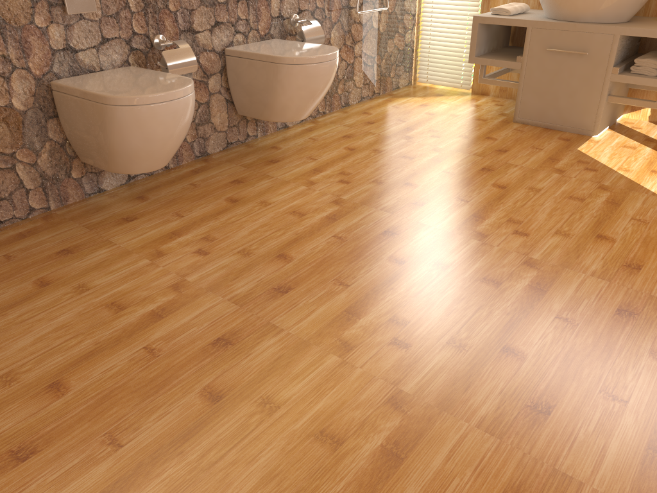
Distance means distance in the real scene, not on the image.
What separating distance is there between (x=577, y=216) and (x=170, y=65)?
5.81 feet

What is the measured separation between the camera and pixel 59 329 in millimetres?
1635

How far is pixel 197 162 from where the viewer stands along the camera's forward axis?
2.84 m

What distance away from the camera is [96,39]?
88.8 inches

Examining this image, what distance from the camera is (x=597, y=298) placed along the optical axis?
68.8 inches

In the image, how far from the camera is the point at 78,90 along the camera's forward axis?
6.72 feet

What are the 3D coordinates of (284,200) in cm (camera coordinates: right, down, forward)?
(-19, -19, 242)

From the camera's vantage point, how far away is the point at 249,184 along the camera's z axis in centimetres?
258

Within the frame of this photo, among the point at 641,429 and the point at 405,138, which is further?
the point at 405,138

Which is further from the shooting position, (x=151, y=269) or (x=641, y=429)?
(x=151, y=269)

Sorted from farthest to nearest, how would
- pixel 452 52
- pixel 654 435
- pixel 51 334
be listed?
pixel 452 52 → pixel 51 334 → pixel 654 435

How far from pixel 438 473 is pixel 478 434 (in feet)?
0.49

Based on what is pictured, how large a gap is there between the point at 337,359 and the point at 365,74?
2641mm

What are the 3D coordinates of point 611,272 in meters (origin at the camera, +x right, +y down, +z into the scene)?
(0.94, 0.09, 1.88)

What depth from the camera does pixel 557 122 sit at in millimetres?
3224

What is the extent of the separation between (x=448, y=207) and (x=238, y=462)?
145 cm

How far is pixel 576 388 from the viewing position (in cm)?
141

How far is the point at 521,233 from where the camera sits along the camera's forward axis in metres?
2.13

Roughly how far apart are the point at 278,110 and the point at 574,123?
1.66 m

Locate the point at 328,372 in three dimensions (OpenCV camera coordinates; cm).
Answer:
(0, 32, 146)

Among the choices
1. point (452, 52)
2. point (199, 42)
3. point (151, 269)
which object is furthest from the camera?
point (452, 52)

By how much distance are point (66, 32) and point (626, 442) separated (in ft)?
7.40
